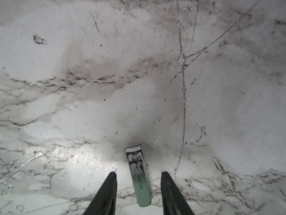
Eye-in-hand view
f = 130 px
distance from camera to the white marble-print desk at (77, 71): 10cm
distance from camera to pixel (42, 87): 10cm
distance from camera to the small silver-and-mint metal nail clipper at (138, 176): 11cm
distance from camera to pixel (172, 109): 11cm
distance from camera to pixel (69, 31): 9cm
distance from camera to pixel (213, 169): 12cm
